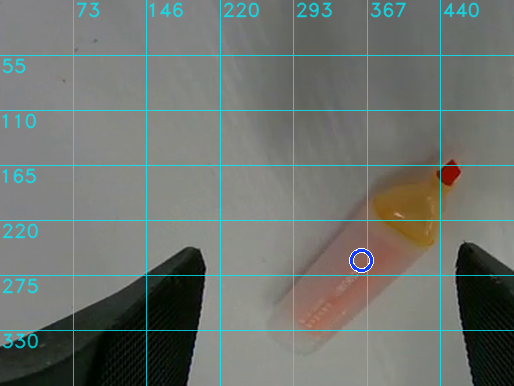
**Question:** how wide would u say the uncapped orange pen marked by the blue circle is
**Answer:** 2.5 centimeters

